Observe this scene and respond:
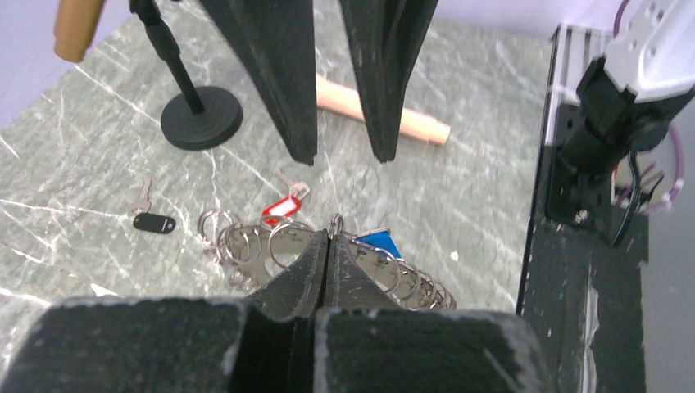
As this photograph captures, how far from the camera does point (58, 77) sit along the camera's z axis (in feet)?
1.781

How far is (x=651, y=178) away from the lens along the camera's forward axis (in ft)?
1.434

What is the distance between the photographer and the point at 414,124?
1.499ft

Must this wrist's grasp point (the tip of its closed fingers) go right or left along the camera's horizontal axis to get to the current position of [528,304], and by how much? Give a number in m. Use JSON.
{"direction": "right", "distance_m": 0.195}

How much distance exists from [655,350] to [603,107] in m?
0.242

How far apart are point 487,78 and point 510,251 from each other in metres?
0.284

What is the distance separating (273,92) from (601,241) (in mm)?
427

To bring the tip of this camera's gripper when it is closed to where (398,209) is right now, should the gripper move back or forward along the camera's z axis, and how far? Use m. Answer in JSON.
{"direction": "forward", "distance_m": 0.275}

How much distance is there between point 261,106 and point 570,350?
18.63 inches

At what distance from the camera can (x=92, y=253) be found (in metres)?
0.398

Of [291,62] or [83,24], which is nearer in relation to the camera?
[291,62]

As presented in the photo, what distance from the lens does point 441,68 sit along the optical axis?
550 mm

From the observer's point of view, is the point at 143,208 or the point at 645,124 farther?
the point at 143,208

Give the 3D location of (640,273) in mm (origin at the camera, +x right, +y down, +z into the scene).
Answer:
(317, 81, 377)

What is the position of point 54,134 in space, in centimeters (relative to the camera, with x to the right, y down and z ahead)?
(-40.7, -8.9, 48.7)

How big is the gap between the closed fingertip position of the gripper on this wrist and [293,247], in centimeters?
25.0

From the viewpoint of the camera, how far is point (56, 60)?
0.533 meters

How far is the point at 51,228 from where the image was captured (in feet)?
1.358

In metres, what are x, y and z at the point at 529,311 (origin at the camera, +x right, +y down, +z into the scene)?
(0.189, 0.116, 0.362)

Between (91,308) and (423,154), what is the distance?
0.455 meters

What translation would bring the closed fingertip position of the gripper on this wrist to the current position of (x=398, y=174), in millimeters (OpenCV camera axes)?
(72, -48, 299)

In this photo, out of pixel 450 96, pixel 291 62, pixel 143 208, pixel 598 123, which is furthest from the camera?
pixel 450 96

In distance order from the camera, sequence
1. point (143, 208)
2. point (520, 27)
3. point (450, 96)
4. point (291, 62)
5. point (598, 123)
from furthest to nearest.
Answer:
point (520, 27) > point (450, 96) > point (143, 208) > point (598, 123) > point (291, 62)

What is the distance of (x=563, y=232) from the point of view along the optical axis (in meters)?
0.405

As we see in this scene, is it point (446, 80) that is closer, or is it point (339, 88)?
point (339, 88)

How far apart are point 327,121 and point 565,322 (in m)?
0.369

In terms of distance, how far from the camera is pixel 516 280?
14.94 inches
